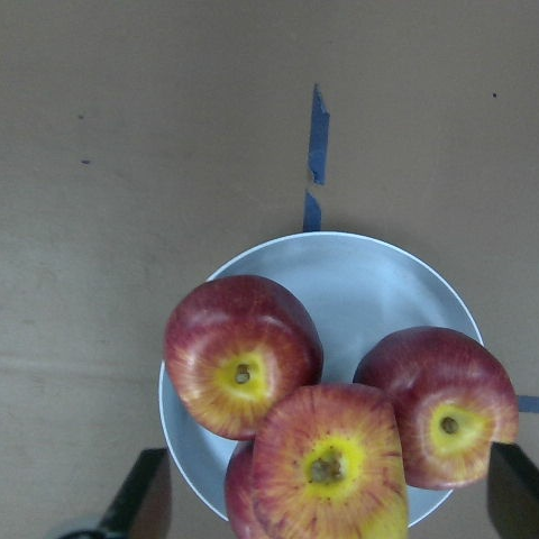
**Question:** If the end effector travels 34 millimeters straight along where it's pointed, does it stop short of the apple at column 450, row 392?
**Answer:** Yes.

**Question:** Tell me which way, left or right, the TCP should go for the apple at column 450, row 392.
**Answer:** Right.

